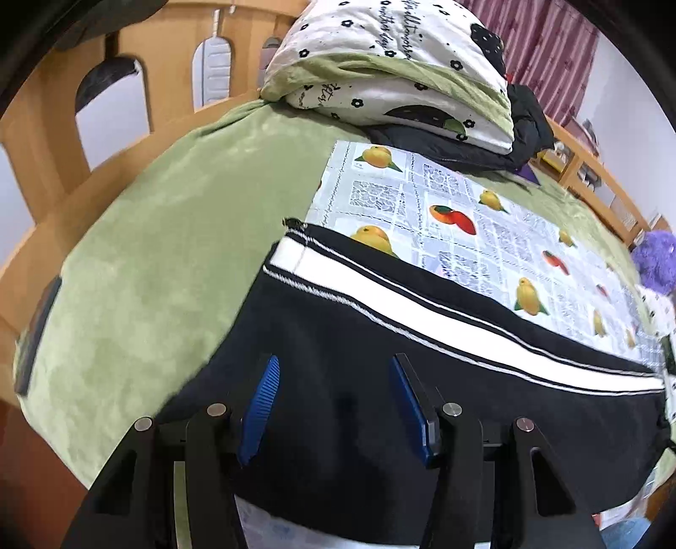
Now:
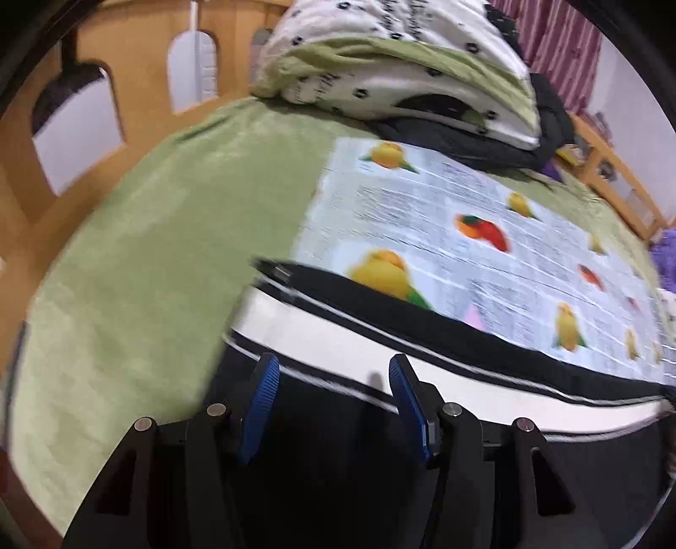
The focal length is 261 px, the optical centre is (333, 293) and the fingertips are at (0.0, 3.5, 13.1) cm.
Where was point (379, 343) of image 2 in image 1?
[368, 278]
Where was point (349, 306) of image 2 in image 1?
[346, 253]
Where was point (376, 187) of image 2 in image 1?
[367, 182]
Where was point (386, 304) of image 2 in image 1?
[378, 255]
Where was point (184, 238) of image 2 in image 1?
[212, 211]
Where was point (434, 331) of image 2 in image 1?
[414, 278]
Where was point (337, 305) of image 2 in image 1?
[338, 252]
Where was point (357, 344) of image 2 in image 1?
[352, 276]
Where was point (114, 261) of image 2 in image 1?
[151, 226]
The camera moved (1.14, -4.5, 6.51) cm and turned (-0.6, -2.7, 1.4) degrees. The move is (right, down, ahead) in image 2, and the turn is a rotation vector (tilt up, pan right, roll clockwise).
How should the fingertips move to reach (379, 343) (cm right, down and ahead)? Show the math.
Same point in image 1: (368, 278)
Lens distortion: small
Corrected for the turn = (368, 278) rotated by (0.6, 2.7, -1.4) degrees = (380, 274)
Disparity in y = 274 - 343 = -69 px
Pixels from centre = 274 - 293 = -19 px
Depth = (focal length * move down - pixels from centre * move ahead) / disparity = (261 * (-4.5) - (-19) * 6.51) / (-69) = (-1174.5 - (-123.69)) / (-69) = -1050.81 / (-69) = 15.2 cm
Right of the camera = (x - centre x) * depth / focal length = (379 - 333) * 15.2 / 261 = 2.7 cm
Down from the camera = (y - centre y) * depth / focal length = (343 - 293) * 15.2 / 261 = 2.9 cm
Offset = (right, down, depth) - fingertips = (2.7, 2.9, 15.2) - (0.0, 3.5, 13.1) = (2.7, -0.6, 2.1) cm
Between the fingers? no
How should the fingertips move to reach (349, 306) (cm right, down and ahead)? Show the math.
Same point in image 1: (346, 253)
Lens distortion: small
Corrected for the turn = (346, 253) rotated by (0.6, 2.7, -1.4) degrees = (357, 250)
Disparity in y = 250 - 306 = -56 px
Pixels from centre = 250 - 293 = -43 px
Depth = (focal length * move down - pixels from centre * move ahead) / disparity = (261 * (-4.5) - (-43) * 6.51) / (-56) = (-1174.5 - (-279.93)) / (-56) = -894.57 / (-56) = 16.0 cm
Right of the camera = (x - centre x) * depth / focal length = (349 - 333) * 16.0 / 261 = 1.0 cm
Down from the camera = (y - centre y) * depth / focal length = (306 - 293) * 16.0 / 261 = 0.8 cm
Offset = (right, down, depth) - fingertips = (1.0, 0.8, 16.0) - (0.0, 3.5, 13.1) = (1.0, -2.7, 2.9) cm
Between the fingers? no
